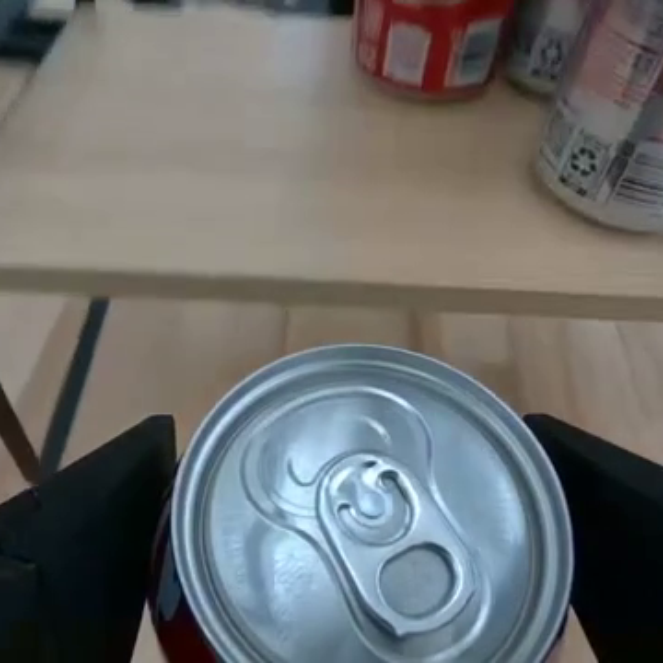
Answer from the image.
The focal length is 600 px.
Q1. Would the NumPy slice img[:, :img.shape[1] // 2] include the silver can at (544, 30)?
A1. no

Q2. To spot the silver can at (544, 30) near the end of an edge-to-edge sweep of the photo, should the sweep begin at the left or right edge?
A2. left

